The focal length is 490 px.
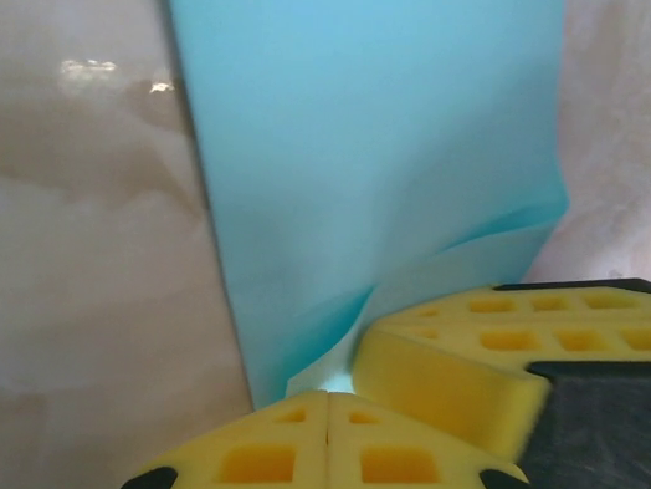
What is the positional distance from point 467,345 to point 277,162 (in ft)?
0.144

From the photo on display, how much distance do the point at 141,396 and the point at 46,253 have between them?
0.028 meters

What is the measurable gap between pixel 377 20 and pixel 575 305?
64mm

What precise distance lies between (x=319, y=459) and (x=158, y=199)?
0.043 m

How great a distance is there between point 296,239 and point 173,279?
23 millimetres

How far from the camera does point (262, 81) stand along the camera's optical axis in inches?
2.94

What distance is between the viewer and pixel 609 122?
0.145m

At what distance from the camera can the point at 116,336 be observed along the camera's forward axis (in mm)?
73

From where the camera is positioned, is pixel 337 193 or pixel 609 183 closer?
pixel 337 193

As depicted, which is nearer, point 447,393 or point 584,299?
point 447,393

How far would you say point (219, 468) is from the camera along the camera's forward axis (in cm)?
6.6

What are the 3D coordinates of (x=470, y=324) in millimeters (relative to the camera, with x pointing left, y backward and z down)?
(-27, -91, 15)

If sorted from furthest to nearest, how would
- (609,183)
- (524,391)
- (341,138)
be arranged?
(609,183) > (341,138) > (524,391)

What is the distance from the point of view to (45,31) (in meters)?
0.056

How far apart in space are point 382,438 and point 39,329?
51 millimetres

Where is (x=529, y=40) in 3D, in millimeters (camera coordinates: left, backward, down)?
(-46, -110, -46)

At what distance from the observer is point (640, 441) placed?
0.067m

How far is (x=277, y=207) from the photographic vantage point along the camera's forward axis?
8.3 cm

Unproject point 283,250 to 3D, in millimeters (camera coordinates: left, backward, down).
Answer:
(7, -87, 1)

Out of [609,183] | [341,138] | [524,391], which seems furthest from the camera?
[609,183]

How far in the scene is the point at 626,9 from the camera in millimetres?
131

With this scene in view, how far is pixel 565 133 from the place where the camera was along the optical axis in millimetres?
132

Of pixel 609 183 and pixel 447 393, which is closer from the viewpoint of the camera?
pixel 447 393
